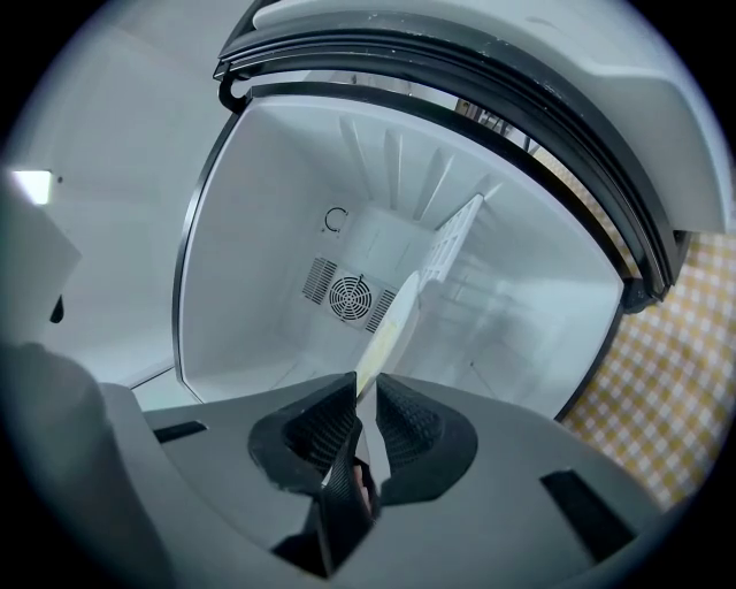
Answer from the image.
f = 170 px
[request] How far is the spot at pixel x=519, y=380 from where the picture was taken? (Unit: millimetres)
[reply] Roughly 163 millimetres from the viewpoint.
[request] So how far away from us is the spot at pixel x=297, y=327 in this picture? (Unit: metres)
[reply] Somewhere near 0.358 metres.
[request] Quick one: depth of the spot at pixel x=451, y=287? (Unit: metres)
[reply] 0.298 metres from the camera.
